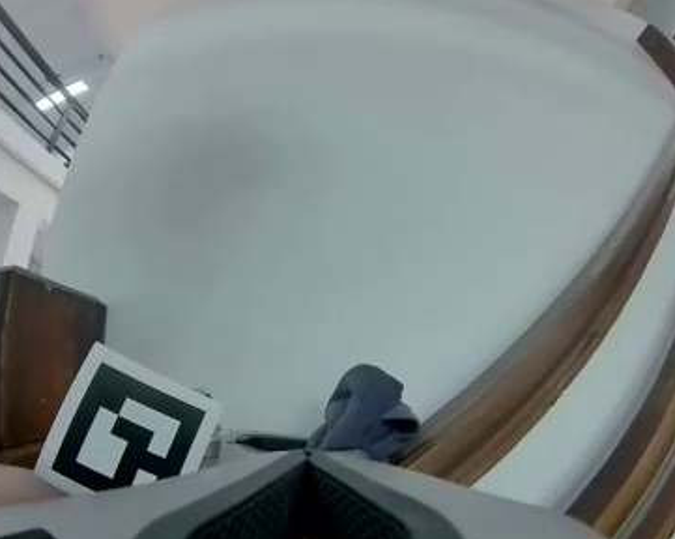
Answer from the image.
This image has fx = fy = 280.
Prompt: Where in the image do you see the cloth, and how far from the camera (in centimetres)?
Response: (363,408), 19 centimeters

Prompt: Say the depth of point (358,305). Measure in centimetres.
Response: 30 centimeters

